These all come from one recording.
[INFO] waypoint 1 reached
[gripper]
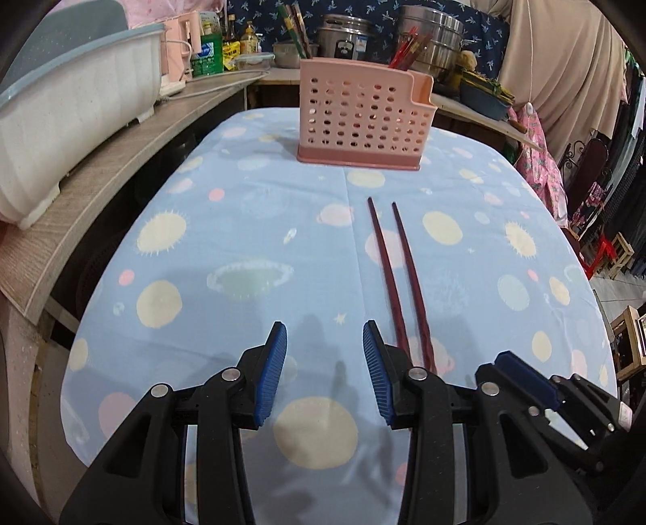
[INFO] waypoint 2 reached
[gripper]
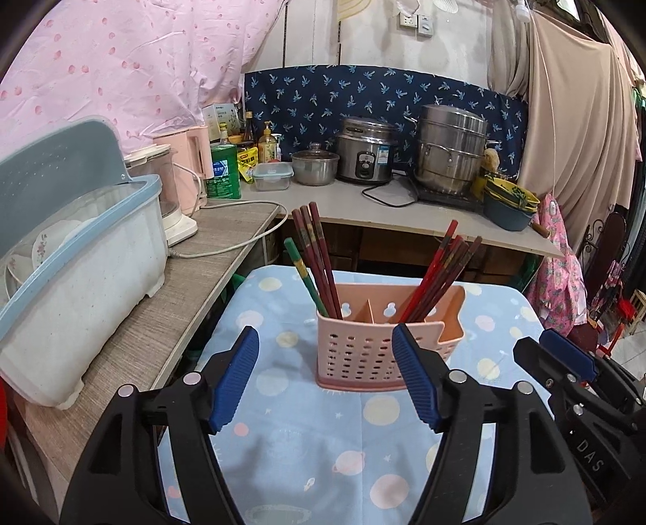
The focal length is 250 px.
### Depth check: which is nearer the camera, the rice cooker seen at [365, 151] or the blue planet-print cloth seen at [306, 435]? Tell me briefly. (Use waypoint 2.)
the blue planet-print cloth

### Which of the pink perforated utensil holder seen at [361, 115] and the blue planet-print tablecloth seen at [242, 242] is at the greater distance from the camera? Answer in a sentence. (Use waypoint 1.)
My answer is the pink perforated utensil holder.

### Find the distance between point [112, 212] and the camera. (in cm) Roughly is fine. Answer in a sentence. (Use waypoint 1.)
I'd say 47 cm.

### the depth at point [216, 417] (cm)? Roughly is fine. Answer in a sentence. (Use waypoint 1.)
It's roughly 5 cm from the lens.

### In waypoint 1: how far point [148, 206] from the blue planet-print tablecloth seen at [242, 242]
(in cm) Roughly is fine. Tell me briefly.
Looks like 16 cm.

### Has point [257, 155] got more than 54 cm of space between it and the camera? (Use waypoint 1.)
no

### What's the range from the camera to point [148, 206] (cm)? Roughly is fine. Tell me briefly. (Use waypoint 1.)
26 cm or so.

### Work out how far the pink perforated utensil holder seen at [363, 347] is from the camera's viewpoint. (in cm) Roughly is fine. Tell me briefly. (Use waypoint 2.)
About 26 cm from the camera.

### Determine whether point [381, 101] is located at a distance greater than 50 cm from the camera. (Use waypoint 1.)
no

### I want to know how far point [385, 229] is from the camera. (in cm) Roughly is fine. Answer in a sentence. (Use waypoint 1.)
Its depth is about 25 cm.

